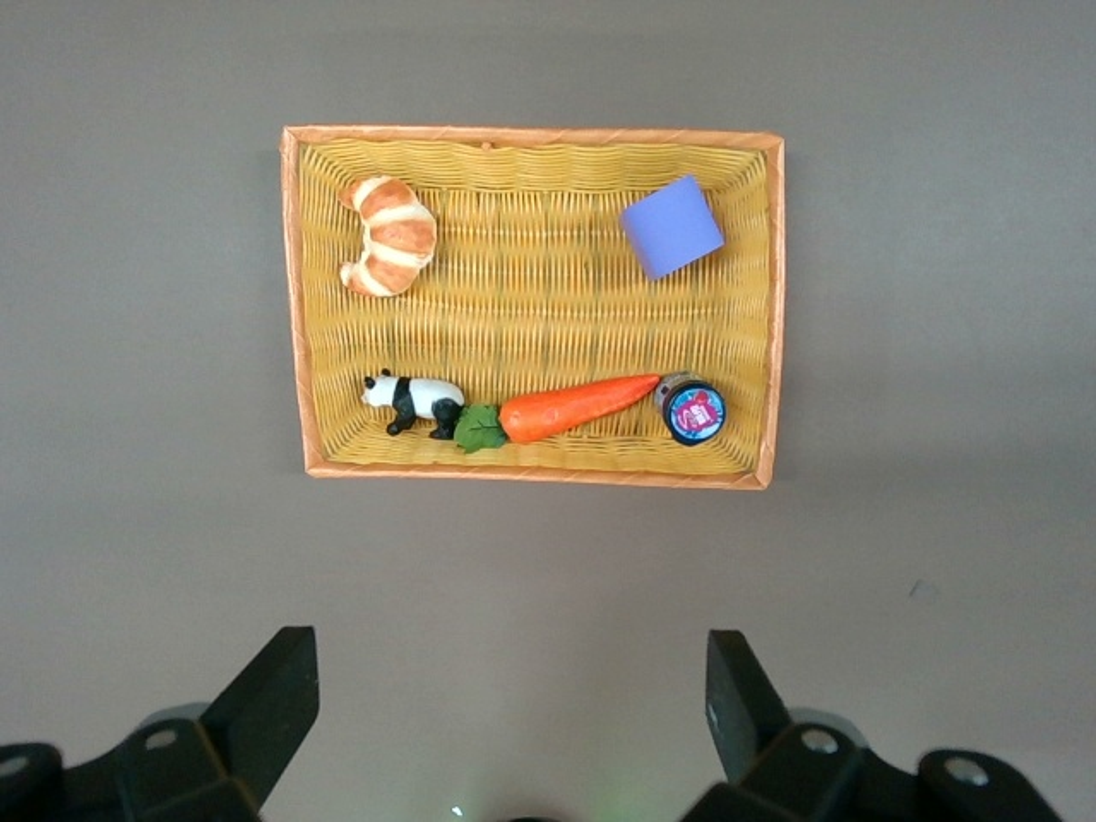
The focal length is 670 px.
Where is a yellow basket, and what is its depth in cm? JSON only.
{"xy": [535, 298], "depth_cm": 59.5}
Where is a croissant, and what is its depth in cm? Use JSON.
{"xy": [398, 223], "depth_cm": 54.0}
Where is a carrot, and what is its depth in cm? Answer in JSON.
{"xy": [531, 418], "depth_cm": 57.9}
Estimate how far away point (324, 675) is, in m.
0.666
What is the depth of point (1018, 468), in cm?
61.2
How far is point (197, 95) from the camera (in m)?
0.577
